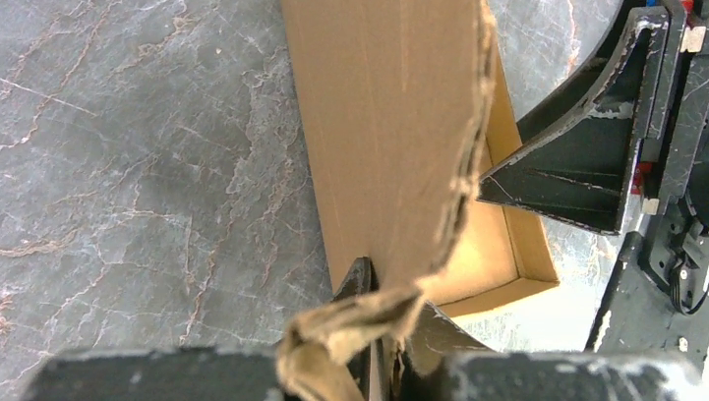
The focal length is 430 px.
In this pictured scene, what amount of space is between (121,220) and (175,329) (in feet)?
0.179

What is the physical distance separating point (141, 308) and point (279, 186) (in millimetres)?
85

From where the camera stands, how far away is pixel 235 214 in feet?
0.707

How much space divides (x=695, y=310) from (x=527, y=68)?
0.240 m

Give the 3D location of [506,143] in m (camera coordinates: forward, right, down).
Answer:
(0.268, 0.098, -0.036)

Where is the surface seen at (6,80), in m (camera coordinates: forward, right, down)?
(0.194, -0.148, -0.051)

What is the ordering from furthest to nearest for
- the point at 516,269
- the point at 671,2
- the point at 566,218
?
the point at 516,269
the point at 566,218
the point at 671,2

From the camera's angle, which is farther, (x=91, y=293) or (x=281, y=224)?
(x=281, y=224)

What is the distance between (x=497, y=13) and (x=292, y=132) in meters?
0.198

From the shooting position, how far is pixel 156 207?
20.3 cm

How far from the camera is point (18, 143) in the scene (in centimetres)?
19.0

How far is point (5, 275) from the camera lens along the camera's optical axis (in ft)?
0.581

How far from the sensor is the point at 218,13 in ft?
0.778

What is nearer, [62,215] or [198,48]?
[62,215]

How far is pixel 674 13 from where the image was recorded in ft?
0.485

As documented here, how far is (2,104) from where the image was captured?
19.1 cm

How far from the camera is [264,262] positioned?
0.705ft

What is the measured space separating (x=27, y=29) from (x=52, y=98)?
3.3 cm

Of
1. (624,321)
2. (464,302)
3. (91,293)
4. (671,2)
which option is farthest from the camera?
(624,321)

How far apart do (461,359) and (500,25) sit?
0.340 metres

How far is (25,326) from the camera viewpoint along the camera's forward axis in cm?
17.5

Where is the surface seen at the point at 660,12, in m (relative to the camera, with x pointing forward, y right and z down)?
(0.153, 0.115, -0.071)

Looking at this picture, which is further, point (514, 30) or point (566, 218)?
point (514, 30)
